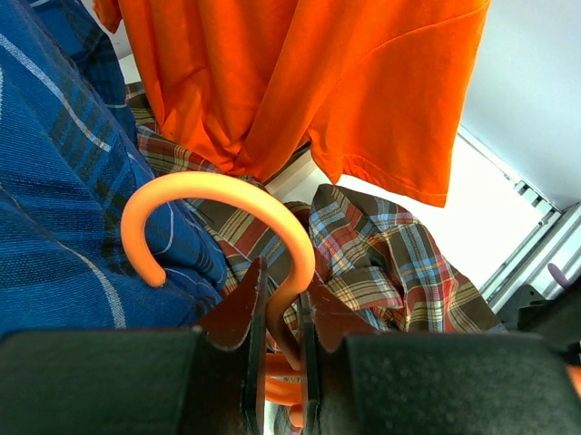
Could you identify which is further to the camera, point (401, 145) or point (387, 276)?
point (387, 276)

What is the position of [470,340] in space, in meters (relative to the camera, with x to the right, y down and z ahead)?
(0.017, 0.011, 0.033)

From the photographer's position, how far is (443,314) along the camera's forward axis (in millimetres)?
410

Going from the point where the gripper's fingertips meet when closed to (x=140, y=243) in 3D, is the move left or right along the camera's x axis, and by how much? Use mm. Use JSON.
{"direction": "left", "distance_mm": 45}

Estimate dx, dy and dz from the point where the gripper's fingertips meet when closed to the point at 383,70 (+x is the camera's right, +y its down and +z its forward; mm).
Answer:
(69, -130, 109)

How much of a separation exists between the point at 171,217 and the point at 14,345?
181mm

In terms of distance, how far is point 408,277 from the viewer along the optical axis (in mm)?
424

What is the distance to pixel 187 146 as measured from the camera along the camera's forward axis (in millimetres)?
492

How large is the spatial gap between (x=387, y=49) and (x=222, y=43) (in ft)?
0.595

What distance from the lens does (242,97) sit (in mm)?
400

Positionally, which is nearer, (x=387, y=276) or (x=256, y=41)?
(x=256, y=41)

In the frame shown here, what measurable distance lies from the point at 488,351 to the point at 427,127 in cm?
27.4

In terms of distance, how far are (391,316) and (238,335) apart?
39.0cm

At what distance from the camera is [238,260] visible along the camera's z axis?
1.266ft

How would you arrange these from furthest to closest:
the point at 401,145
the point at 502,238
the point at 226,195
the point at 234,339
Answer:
1. the point at 502,238
2. the point at 401,145
3. the point at 226,195
4. the point at 234,339

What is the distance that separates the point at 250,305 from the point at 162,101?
445 mm

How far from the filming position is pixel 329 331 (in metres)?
0.075

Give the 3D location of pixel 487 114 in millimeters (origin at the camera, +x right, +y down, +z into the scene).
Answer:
(358, -195, 643)

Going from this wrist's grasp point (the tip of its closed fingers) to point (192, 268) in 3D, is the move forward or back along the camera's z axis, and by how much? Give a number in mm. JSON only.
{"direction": "forward", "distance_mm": 96}

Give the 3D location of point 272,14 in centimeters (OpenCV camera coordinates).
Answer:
(-1.6, -17.6, 29.9)

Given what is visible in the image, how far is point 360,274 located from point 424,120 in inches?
6.59

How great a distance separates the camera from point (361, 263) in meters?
0.388

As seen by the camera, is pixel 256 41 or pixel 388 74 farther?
pixel 256 41

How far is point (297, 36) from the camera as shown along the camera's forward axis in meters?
0.276

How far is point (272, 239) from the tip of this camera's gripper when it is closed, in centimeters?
25.1

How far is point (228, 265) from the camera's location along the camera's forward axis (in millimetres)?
387

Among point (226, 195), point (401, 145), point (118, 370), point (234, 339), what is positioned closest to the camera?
point (118, 370)
